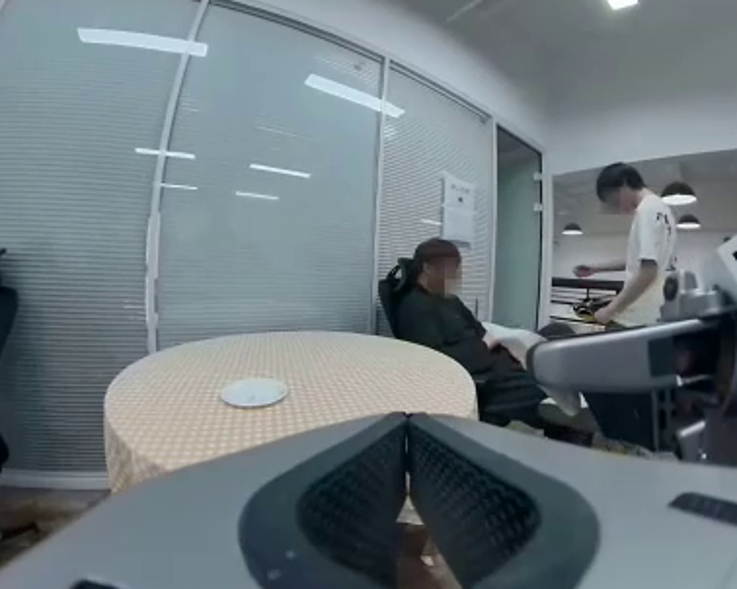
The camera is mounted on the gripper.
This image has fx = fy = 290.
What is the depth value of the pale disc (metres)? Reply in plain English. The camera is separated from the pale disc by 0.62 m.
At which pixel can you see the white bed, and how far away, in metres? I'd need a view that shows the white bed, and this one doesn't.
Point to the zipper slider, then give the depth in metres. I can't answer that: there isn't a zipper slider in the photo.
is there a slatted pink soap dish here No.
